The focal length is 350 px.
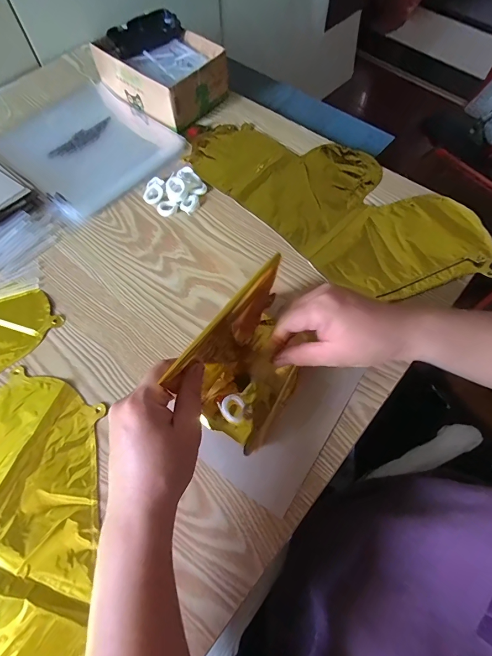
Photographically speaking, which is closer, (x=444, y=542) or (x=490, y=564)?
(x=490, y=564)

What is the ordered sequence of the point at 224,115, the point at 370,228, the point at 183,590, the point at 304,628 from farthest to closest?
1. the point at 224,115
2. the point at 370,228
3. the point at 304,628
4. the point at 183,590

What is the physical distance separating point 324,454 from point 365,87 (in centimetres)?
245.5

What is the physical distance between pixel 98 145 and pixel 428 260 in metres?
0.515

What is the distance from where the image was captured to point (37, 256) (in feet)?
1.501

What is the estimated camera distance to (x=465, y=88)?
220.8 cm

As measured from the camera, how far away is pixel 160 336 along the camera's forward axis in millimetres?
406

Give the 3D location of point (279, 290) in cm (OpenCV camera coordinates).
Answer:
(4.1, -4.5, 42.8)

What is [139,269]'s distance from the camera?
0.447 m

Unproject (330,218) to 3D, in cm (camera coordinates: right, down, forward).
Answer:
(11.1, -14.4, 46.3)

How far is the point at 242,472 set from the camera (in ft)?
1.102

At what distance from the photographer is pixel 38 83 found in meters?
0.632

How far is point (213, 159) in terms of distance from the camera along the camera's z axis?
0.523 meters

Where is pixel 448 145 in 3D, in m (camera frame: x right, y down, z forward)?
(0.969, -0.876, 1.698)

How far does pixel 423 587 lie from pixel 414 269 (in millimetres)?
329

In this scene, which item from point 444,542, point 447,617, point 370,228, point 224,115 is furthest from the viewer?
point 224,115

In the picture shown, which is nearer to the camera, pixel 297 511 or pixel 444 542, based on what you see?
pixel 444 542

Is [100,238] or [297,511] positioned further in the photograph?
[100,238]

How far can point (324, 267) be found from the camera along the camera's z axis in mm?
438

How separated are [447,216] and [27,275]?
550 mm

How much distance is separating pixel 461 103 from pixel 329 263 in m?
2.244

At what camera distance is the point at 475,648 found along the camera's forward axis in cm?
18.4

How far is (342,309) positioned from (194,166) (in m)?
0.366
